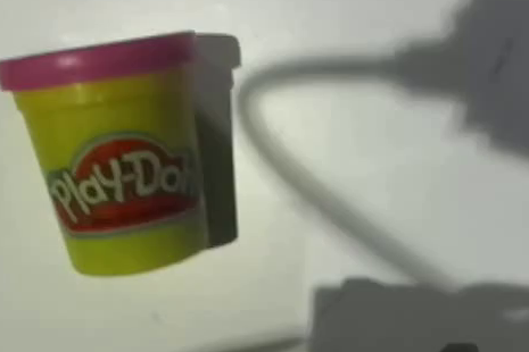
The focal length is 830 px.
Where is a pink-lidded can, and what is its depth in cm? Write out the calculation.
Location: (123, 170)
Endpoints: (94, 47), (129, 272)
Apparent size = √((129 - 94)² + (272 - 47)²) = 228 px
Physical size ≈ 5.4 cm
Depth = focal length × physical size / apparent size = 830 × 5.4 / 228 = 19.7 cm
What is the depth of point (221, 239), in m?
0.244
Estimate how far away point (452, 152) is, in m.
0.232
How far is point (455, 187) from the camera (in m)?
0.234
